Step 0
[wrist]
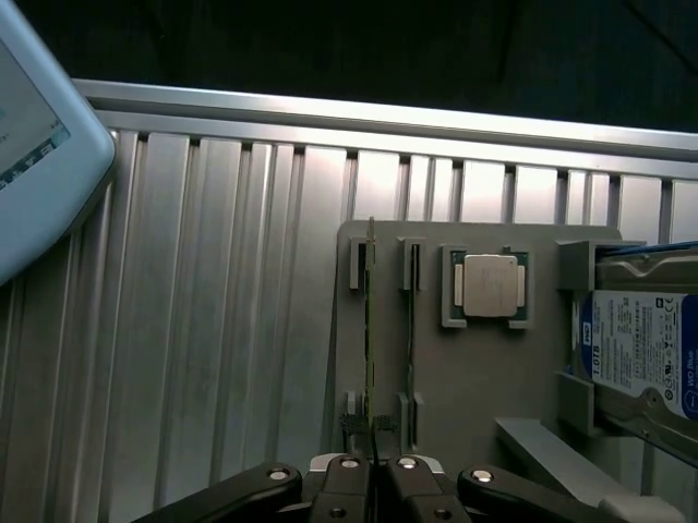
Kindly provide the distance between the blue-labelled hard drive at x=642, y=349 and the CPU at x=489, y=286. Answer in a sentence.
The distance is about 96 mm.
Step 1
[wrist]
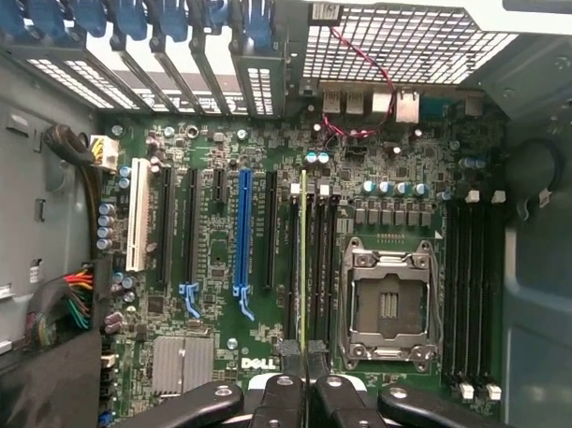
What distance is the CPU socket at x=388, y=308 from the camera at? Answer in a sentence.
That's 290 mm.
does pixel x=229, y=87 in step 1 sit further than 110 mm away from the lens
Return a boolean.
True
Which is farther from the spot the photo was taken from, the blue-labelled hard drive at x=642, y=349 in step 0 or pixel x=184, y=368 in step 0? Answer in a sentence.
That would be pixel x=184, y=368 in step 0.
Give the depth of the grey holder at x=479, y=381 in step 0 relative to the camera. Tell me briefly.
Approximately 306 mm.
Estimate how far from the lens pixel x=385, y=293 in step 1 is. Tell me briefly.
Depth: 291 mm.
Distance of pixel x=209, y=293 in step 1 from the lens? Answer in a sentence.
It's about 291 mm away.
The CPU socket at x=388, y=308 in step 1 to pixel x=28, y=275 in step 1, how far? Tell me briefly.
Estimated: 251 mm.
